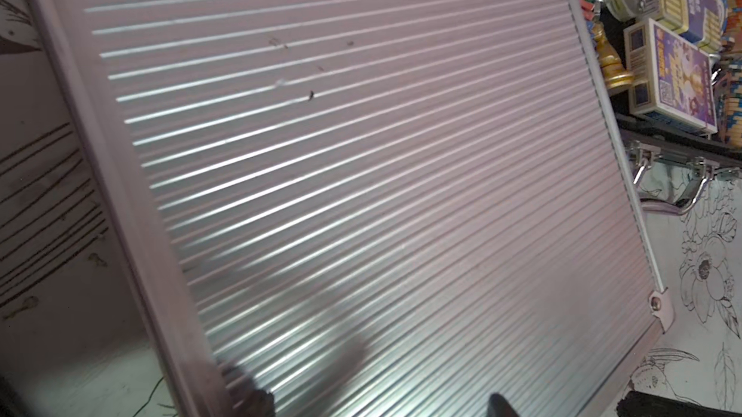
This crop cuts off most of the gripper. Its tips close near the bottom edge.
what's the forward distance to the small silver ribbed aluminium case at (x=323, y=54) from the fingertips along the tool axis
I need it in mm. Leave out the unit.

60

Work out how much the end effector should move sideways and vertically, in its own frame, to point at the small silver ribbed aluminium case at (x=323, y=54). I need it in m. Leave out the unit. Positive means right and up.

(-0.017, 0.067)

